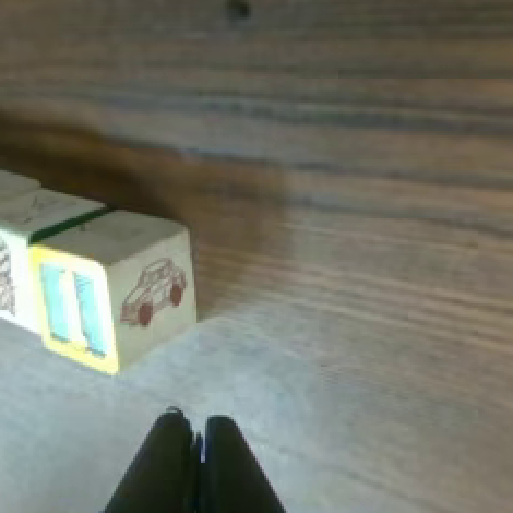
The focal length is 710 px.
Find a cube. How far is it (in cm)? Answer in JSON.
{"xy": [114, 267], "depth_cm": 16.6}
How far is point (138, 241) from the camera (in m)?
0.18
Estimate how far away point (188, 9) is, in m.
0.17
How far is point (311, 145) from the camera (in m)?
0.15
